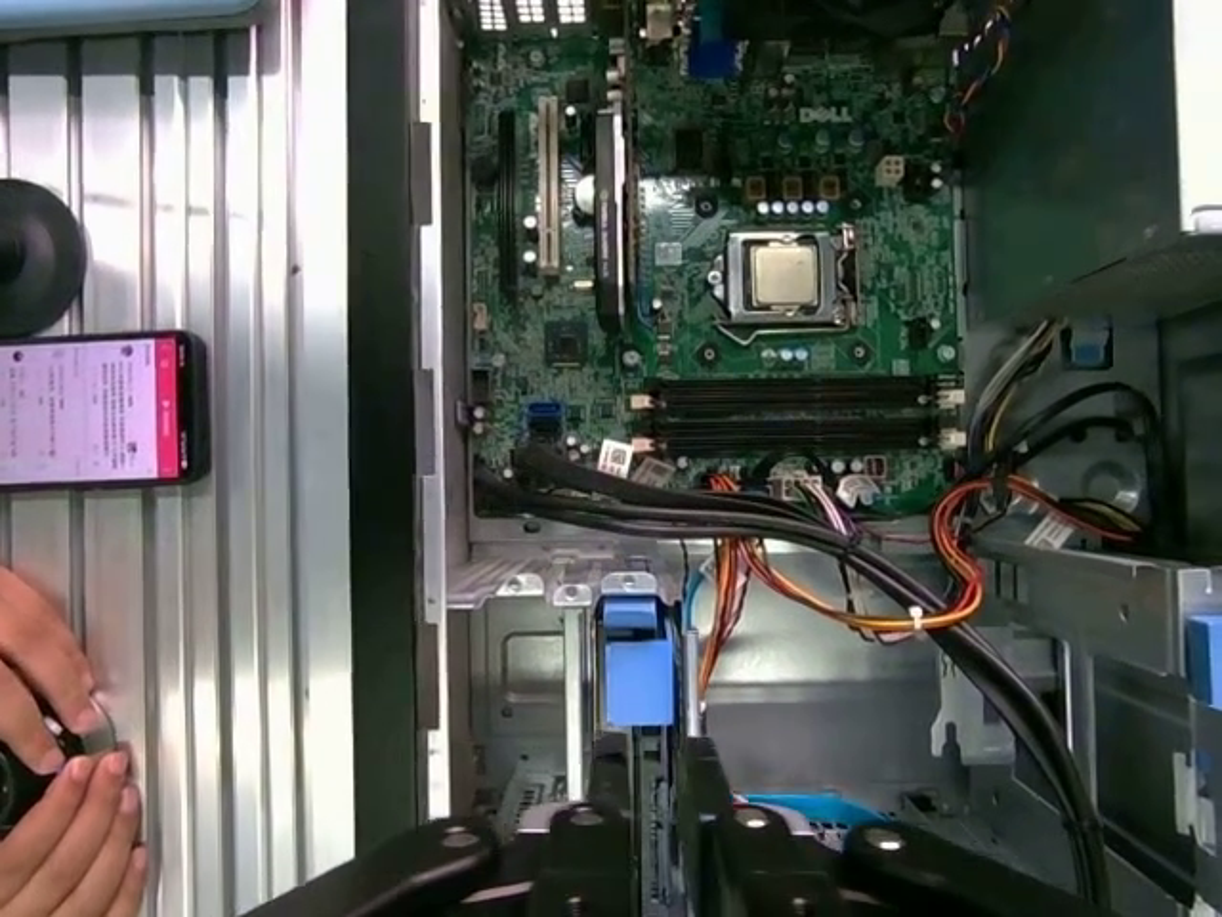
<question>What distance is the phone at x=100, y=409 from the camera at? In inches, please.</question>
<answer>15 in or so.</answer>
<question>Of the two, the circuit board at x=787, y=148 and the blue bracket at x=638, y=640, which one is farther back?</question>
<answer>The circuit board is the more distant one.</answer>
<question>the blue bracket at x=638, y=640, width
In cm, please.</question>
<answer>That'd be about 2 cm.</answer>
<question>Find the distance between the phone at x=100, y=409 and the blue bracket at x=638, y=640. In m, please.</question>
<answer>They're about 0.32 m apart.</answer>
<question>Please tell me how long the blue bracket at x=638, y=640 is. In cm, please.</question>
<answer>Roughly 4 cm.</answer>
